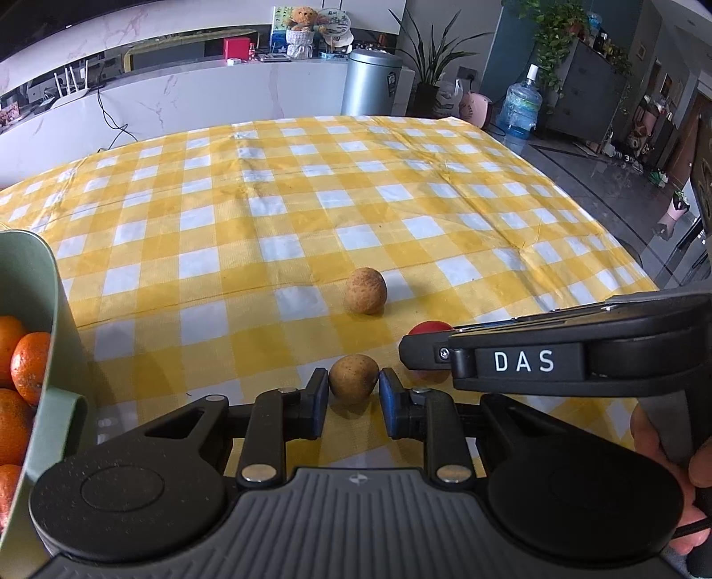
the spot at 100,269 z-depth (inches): 7.9
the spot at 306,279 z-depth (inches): 8.8
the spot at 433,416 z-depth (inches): 3.4
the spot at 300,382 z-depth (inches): 6.9
